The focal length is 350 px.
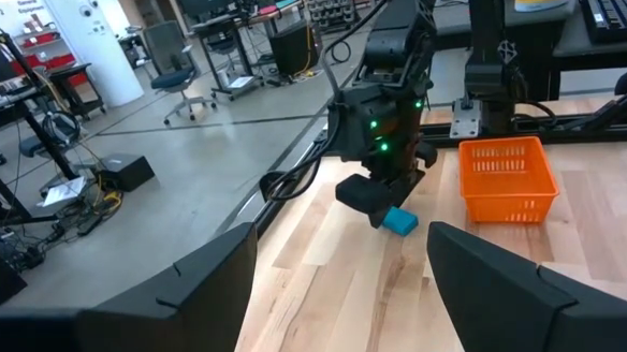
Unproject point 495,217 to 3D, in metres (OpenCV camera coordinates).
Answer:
(0.247, 0.056, 0.471)

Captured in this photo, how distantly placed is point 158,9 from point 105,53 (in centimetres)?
106.7

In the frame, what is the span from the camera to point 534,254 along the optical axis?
0.418 metres

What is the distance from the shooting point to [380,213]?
18.67 inches

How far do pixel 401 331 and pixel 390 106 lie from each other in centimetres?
24.7

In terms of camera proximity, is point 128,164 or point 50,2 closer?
point 128,164

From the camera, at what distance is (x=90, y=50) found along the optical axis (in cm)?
501.6

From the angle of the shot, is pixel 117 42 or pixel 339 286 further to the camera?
pixel 117 42

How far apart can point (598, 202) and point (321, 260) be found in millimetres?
383

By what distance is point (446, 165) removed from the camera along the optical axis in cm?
62.7

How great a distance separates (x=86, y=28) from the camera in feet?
16.042

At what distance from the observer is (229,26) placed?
449.9 centimetres

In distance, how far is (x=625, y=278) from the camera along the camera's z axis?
1.196 feet

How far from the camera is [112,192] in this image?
3171 mm

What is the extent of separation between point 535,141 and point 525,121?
145 millimetres

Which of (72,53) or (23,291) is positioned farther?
(72,53)

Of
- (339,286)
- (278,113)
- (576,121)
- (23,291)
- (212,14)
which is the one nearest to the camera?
(339,286)

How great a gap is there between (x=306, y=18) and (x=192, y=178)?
342.3cm

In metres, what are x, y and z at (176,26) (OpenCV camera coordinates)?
(-1.761, -1.927, 4.433)

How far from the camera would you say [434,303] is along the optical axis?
40.0cm

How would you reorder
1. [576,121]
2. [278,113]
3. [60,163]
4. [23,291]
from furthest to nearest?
[278,113], [60,163], [23,291], [576,121]

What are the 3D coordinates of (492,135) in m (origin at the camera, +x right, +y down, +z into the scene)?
(0.333, -0.075, 0.644)

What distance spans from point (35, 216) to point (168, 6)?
3.926 metres
